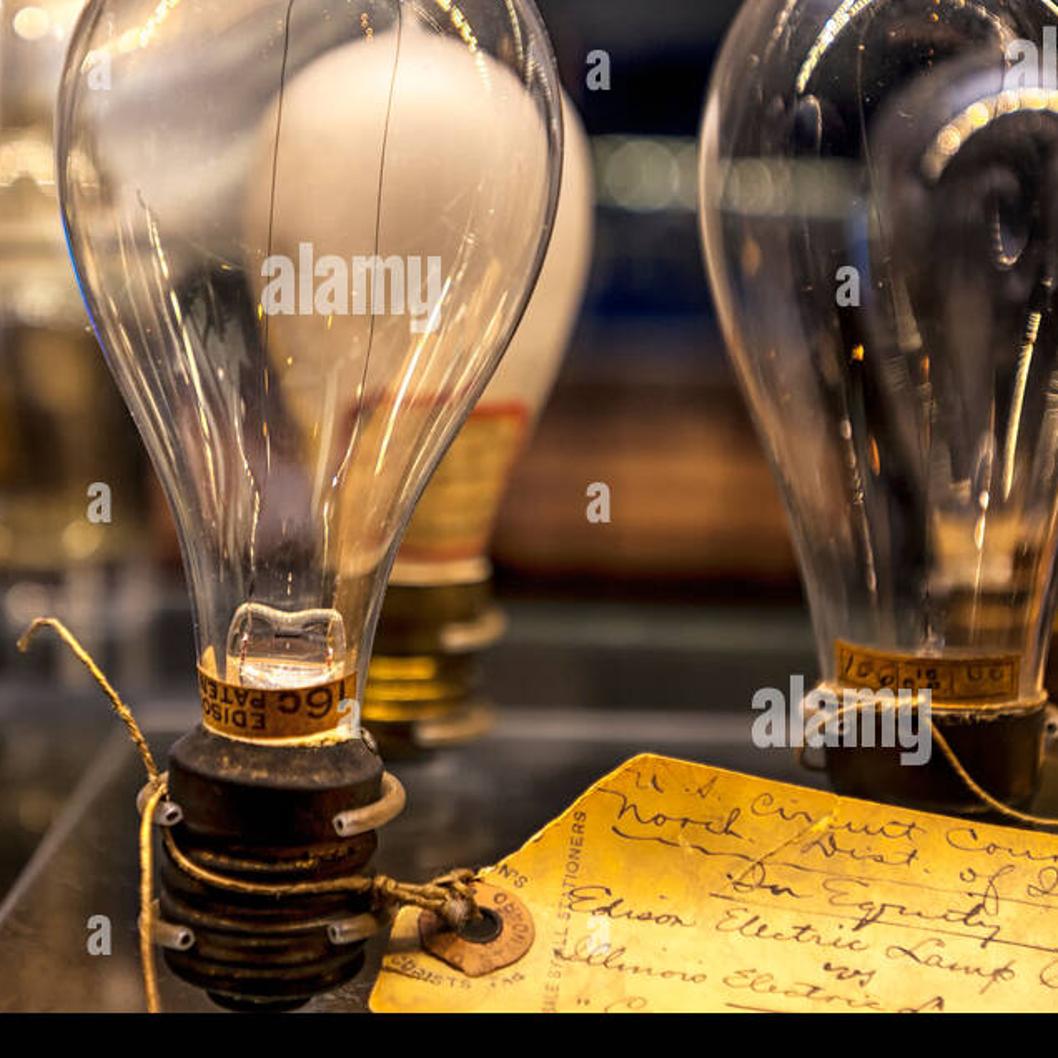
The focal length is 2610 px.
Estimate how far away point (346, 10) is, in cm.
31.5
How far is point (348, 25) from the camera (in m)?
0.316
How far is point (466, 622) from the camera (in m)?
0.420
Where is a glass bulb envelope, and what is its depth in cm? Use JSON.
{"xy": [305, 245], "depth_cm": 31.2}
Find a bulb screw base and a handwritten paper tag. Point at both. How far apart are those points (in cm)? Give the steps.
Bulb screw base: at (271, 857), depth ≈ 30.2 cm
Handwritten paper tag: at (864, 910), depth ≈ 31.4 cm
Gap across the image ≈ 7.1 cm
Depth gap = 31.4 - 30.2 = 1.2 cm
Straight-line distance = sqrt(gap across the image^2 + depth gap^2) = sqrt(7.1^2 + 1.2^2) = 7.2 cm
